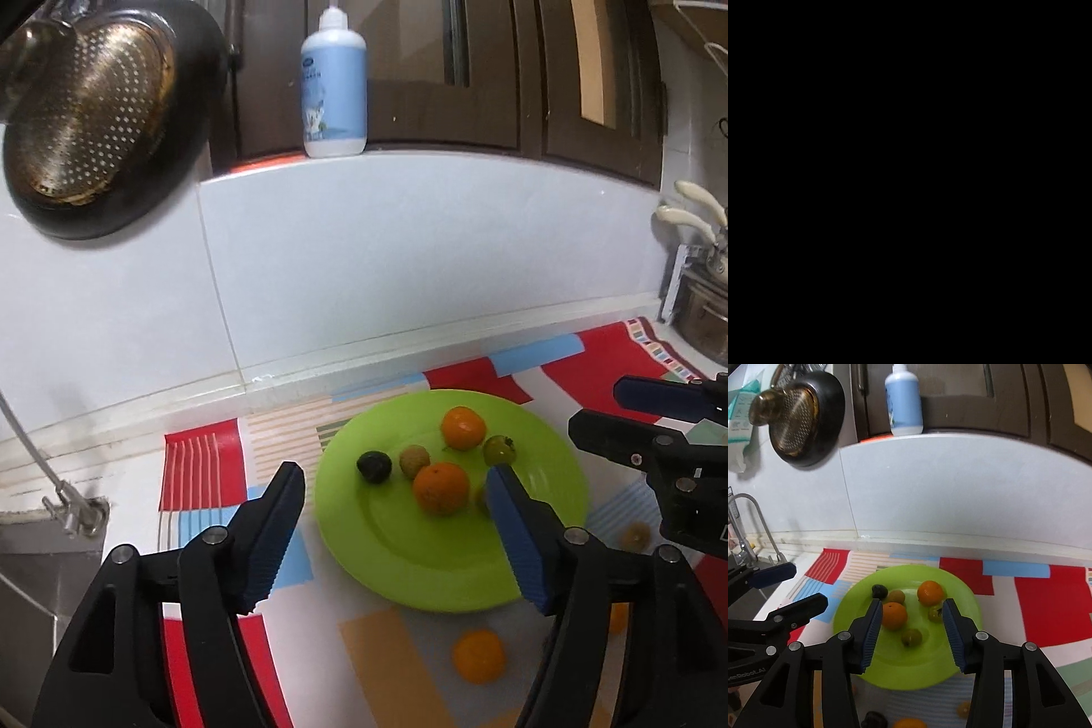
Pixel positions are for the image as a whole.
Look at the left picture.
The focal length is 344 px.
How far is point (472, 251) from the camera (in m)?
0.341
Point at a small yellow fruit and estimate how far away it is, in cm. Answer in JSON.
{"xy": [636, 536], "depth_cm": 19.1}
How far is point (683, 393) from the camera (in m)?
0.123
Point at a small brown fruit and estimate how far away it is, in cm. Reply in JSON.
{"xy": [414, 460], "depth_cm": 26.9}
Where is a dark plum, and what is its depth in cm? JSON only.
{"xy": [373, 465], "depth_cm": 26.4}
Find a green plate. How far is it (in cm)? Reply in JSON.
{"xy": [400, 554], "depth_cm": 21.8}
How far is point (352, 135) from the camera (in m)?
0.244
